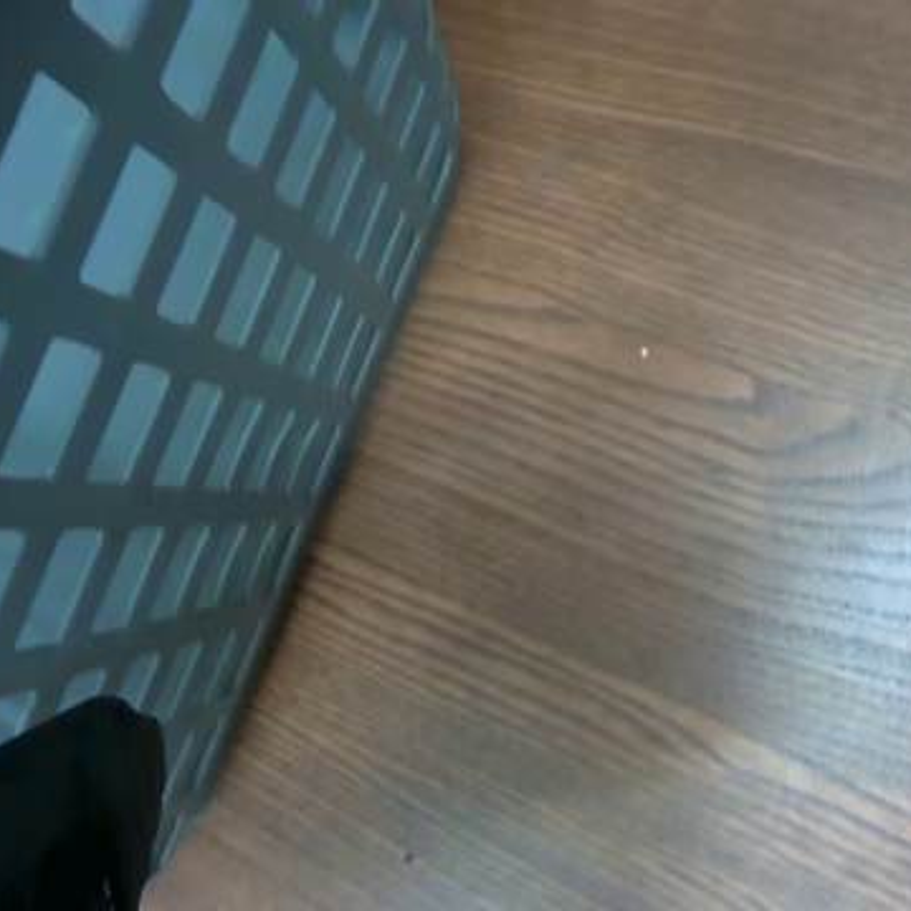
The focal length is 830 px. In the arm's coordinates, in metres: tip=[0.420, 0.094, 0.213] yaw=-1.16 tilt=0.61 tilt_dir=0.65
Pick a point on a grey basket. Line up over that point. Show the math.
Grey basket: pixel (89, 201)
Going straight down, the gripper lands at: (633, 623)
Gap right in the image ≈ -0.081 m
Gap up in the image ≈ 0.082 m
Image right, in the arm's axes = (cos(yaw), sin(yaw)) = (cos(-1.16), sin(-1.16)) = (0.399, -0.917)
Image up, in the arm's axes = (-sin(yaw), cos(yaw)) = (0.917, 0.399)
Move = gap right × image right + gap up × image up = -0.081 × (0.399, -0.917) + 0.082 × (0.917, 0.399) = (0.043, 0.107) m
Target = tip + move = (0.420, 0.094) + (0.043, 0.107) = (0.463, 0.201) m
Length of the move = √(0.043² + 0.107²) = 0.115 m
Already lined up (within 0.02 m)? 0.115 ≥ 0.02, so no
